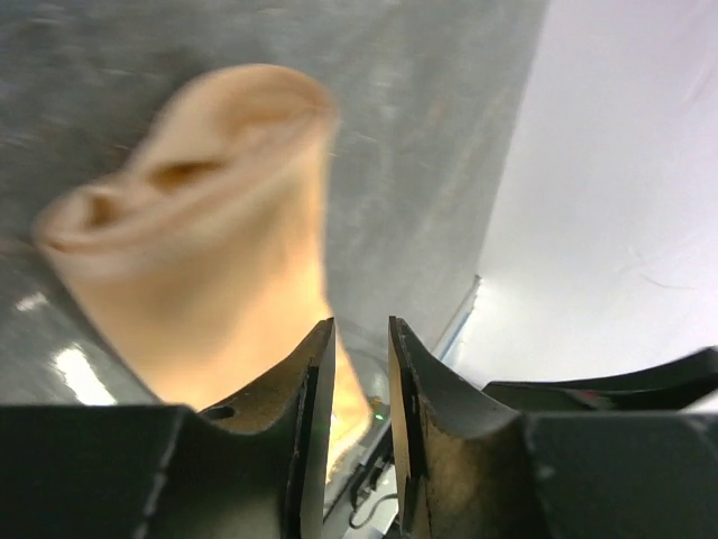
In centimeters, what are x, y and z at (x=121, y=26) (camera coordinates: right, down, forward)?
(-5.7, -5.7, 10.2)

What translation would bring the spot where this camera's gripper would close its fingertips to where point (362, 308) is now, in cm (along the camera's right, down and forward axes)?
(0.0, 0.8, 16.3)

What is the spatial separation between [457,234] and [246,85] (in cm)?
38.0

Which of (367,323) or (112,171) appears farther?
(367,323)

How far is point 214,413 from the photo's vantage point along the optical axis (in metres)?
0.071

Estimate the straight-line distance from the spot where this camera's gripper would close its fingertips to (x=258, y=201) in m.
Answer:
0.057

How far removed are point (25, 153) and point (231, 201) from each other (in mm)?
44

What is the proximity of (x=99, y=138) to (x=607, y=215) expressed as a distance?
1.990ft

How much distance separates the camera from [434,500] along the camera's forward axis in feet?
0.209

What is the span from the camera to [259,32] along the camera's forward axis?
0.450 feet

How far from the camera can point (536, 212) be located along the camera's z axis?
621mm

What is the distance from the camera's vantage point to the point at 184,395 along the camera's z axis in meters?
0.145

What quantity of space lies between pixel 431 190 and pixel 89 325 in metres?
0.267

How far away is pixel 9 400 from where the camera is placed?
112 millimetres

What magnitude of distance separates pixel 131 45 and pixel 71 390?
0.097 meters

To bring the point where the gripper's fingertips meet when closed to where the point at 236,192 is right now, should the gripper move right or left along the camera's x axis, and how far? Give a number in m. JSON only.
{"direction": "left", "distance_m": 0.030}

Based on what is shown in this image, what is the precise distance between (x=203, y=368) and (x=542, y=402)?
0.629 ft

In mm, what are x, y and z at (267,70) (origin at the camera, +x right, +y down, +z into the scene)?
(-28, -58, 126)

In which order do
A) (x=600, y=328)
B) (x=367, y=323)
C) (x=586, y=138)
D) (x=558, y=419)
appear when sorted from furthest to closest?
(x=600, y=328) → (x=586, y=138) → (x=367, y=323) → (x=558, y=419)

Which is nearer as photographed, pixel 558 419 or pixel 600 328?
pixel 558 419

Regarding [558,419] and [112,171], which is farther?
[112,171]

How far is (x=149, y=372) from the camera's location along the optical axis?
0.429 feet

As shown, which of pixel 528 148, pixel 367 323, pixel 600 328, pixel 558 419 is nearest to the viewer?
pixel 558 419

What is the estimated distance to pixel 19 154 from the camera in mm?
94

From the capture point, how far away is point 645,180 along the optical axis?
526 millimetres

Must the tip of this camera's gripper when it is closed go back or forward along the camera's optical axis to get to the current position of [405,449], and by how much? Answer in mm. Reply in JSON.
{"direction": "back", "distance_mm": 49}

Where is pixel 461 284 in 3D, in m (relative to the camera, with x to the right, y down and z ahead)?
(0.135, 0.019, 0.621)
